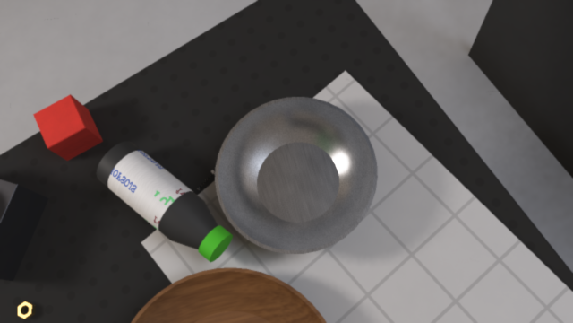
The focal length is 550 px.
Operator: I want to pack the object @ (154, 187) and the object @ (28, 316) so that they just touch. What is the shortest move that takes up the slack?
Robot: 12.5 centimetres.
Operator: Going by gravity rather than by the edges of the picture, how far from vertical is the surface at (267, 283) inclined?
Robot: 49 deg.
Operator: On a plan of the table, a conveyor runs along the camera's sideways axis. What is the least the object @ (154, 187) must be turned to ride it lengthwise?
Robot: 39 deg.
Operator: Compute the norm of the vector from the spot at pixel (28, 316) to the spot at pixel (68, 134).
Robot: 16.8 centimetres.
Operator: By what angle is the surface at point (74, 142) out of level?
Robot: 90 deg.
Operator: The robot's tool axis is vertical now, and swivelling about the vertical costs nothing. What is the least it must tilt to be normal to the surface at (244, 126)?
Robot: 59 deg.
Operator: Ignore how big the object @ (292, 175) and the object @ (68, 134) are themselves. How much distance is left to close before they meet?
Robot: 12.9 centimetres.
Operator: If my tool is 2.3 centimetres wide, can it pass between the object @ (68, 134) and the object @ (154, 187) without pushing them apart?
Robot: Yes.
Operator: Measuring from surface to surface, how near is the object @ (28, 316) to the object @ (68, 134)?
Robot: 13.7 centimetres.
